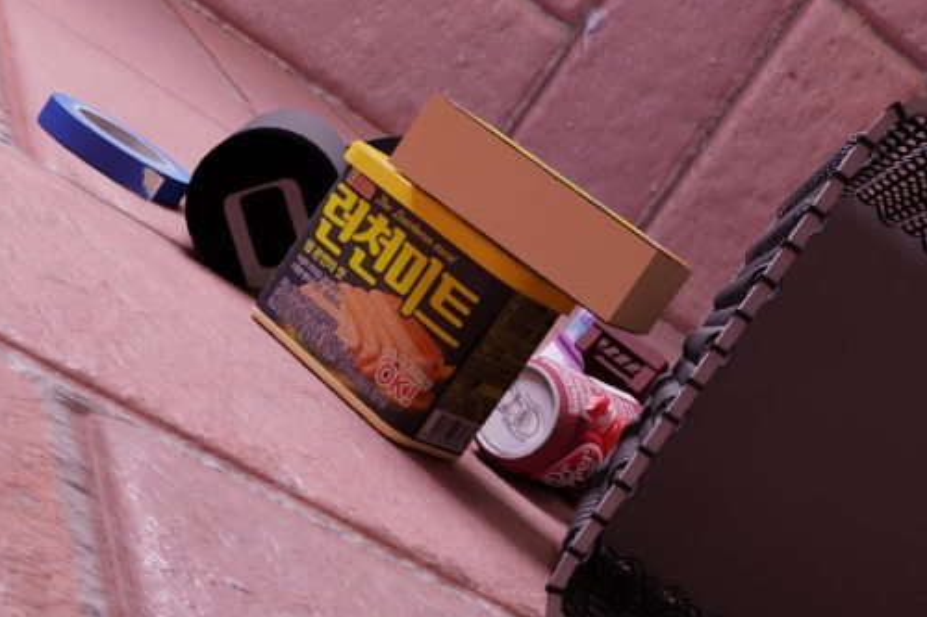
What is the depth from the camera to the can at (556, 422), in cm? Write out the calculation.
Edges: (587, 374), (515, 475)
Actual size across the view ≈ 6.7 cm
Size in pixels = √((587 - 515)² + (475 - 374)²) = 124 px
Focal length ≈ 1700 px
Distance = focal length × actual size / size in pixels = 1700 × 6.7 / 124 = 91.9 cm
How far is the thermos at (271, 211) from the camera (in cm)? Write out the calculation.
Edges: (308, 113), (205, 265)
Actual size across the view ≈ 10.7 cm
Size in pixels = √((308 - 205)² + (265 - 113)²) = 184 px
Distance = focal length × actual size / size in pixels = 1700 × 10.7 / 184 = 98.9 cm
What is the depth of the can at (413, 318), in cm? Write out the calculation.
Edges: (301, 232), (506, 392)
Actual size across the view ≈ 12.7 cm
Size in pixels = √((506 - 301)² + (392 - 232)²) = 260 px
Distance = focal length × actual size / size in pixels = 1700 × 12.7 / 260 = 83.0 cm
